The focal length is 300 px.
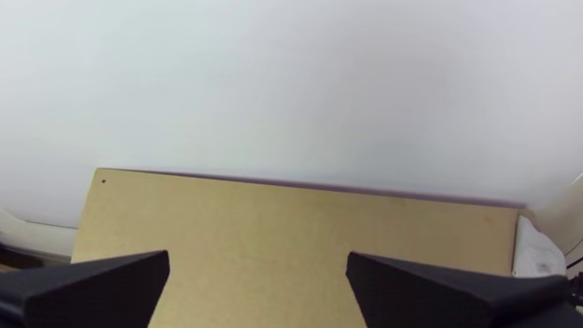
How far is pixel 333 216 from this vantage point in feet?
1.758

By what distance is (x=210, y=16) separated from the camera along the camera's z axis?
0.291m

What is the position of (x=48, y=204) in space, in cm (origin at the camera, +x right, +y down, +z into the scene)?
(-61.4, 9.5, 56.9)

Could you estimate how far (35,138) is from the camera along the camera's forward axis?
0.387 m

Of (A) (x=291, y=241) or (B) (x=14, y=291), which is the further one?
(A) (x=291, y=241)

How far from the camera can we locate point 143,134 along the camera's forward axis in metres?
0.422

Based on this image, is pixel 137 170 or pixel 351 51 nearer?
pixel 351 51

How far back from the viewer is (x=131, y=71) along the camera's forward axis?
12.98 inches

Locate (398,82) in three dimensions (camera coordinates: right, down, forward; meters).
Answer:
(0.151, -0.114, 0.390)

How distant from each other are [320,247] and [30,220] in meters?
0.855

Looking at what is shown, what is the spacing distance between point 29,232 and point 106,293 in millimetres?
1115

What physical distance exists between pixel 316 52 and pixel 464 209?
1.826 feet

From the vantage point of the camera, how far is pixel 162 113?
39.5 centimetres

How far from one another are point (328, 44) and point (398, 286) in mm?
317

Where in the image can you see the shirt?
(536, 252)

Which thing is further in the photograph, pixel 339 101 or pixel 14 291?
pixel 339 101

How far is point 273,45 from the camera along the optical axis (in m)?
0.332

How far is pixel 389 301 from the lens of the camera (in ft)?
0.257
